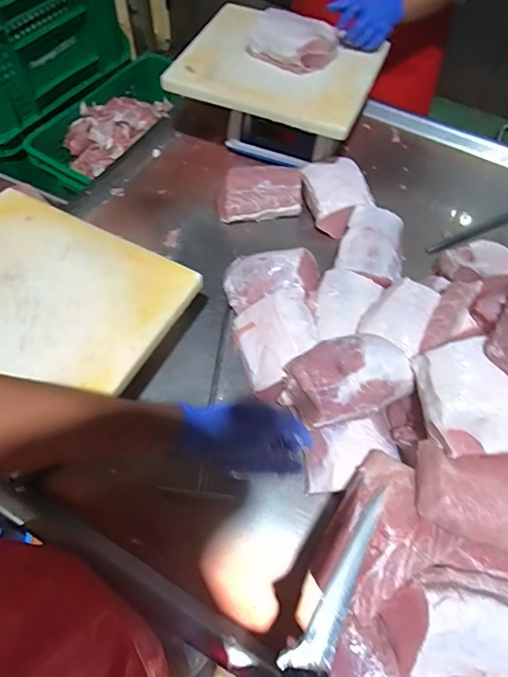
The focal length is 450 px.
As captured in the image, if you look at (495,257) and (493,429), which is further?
(495,257)

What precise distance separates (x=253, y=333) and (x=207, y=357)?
3.39 inches

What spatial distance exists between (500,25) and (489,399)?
171.0 centimetres

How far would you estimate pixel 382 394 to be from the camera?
61.5cm

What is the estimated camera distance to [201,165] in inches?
38.10

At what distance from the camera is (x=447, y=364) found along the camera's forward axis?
57.3 centimetres

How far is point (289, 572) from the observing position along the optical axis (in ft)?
1.915

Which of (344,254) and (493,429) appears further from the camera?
(344,254)

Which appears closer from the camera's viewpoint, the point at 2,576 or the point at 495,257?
the point at 2,576

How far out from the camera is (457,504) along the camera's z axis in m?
0.500

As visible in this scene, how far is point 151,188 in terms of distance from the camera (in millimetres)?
920

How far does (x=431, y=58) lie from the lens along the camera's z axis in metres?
1.085

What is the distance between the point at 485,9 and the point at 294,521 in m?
1.892

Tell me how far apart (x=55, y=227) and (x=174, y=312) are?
0.243 metres

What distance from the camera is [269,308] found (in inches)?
27.68

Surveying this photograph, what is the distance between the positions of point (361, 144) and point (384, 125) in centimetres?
8.9

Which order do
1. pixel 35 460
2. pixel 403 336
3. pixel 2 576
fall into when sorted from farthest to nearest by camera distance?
pixel 403 336
pixel 35 460
pixel 2 576

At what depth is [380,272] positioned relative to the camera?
776mm

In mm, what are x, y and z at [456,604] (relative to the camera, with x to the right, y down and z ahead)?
(222, 293, 491)

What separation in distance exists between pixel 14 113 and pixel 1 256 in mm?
655

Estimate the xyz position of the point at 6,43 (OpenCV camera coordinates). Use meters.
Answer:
(-0.527, -0.629, 0.952)

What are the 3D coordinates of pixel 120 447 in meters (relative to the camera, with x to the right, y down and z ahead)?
(-0.126, 0.103, 0.421)

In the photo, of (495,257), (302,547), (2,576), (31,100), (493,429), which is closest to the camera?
(2,576)
